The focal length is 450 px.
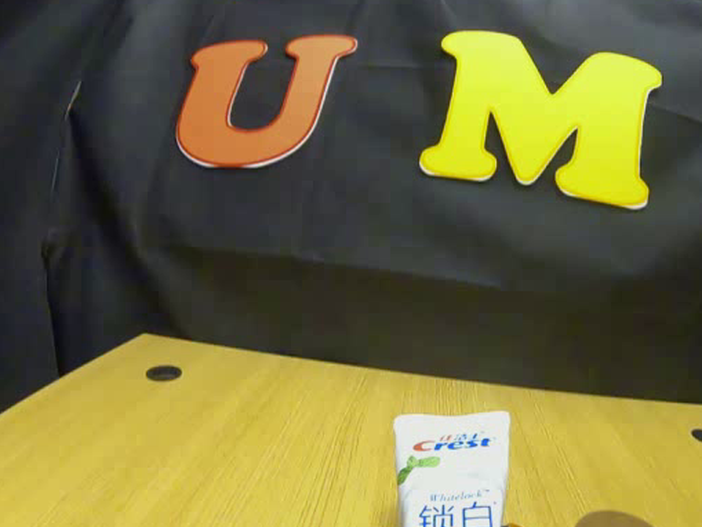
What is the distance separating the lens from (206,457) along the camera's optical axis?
1.248 feet

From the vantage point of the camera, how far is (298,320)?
0.657 meters

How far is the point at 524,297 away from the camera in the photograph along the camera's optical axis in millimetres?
589

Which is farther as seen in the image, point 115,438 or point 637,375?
point 637,375

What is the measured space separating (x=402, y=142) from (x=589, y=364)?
0.471 meters

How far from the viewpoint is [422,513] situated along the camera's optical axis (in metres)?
0.114

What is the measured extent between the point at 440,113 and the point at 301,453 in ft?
1.742

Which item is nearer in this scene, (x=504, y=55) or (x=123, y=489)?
(x=123, y=489)

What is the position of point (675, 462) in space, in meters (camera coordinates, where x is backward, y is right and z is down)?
(-0.366, 0.380, 0.255)

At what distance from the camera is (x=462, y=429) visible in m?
0.134

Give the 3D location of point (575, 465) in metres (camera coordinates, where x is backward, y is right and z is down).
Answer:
(-0.378, 0.237, 0.241)

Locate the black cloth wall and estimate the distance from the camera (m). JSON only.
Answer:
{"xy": [457, 236], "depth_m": 0.603}

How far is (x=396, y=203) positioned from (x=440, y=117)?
15.7 cm

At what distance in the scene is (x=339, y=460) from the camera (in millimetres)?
393

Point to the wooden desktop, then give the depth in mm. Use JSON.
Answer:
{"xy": [153, 498], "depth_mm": 306}

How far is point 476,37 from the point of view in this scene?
57.8 cm

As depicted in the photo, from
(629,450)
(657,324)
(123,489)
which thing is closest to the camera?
(123,489)

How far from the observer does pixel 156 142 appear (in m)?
0.688

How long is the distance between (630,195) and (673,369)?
0.328 metres
